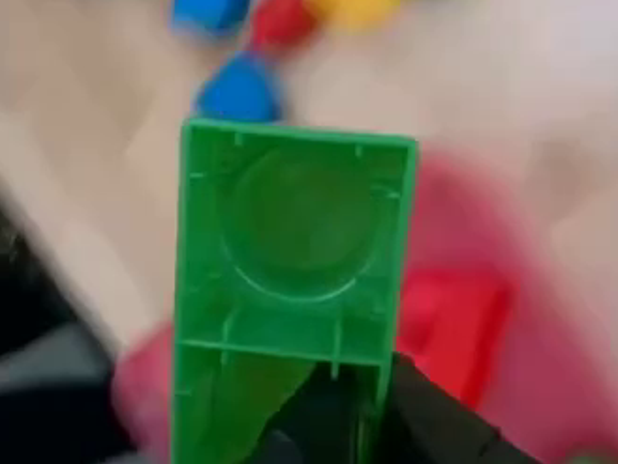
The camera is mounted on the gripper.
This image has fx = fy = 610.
- camera range to the green block at pixel <280, 288>: 0.095 m.
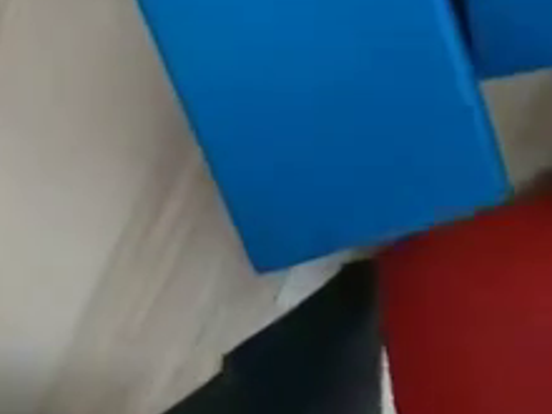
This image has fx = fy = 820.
- camera range to the red block at pixel <515, 362>: 0.088 m.
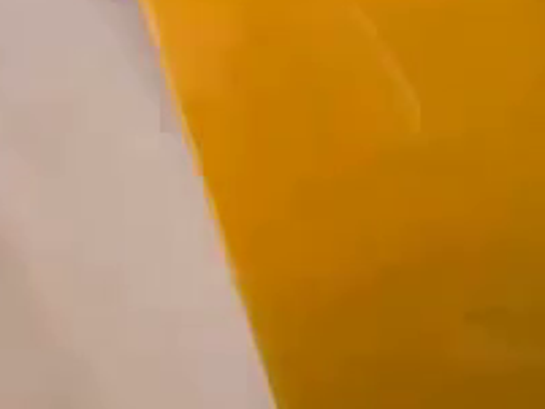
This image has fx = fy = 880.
- camera range to the yellow block at pixel <416, 220>: 0.072 m.
